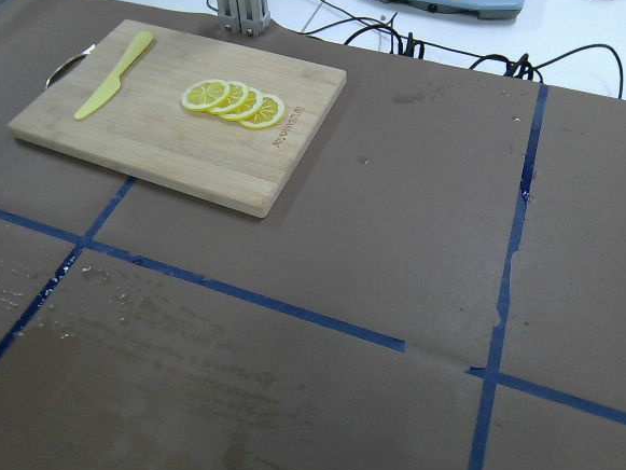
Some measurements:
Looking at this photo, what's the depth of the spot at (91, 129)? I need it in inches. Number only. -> 22.0
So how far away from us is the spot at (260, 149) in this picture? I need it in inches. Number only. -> 21.1
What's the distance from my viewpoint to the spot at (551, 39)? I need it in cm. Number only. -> 85.5
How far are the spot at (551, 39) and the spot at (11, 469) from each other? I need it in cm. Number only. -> 94.5
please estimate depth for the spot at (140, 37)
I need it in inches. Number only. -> 25.9
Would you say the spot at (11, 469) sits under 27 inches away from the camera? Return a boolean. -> true
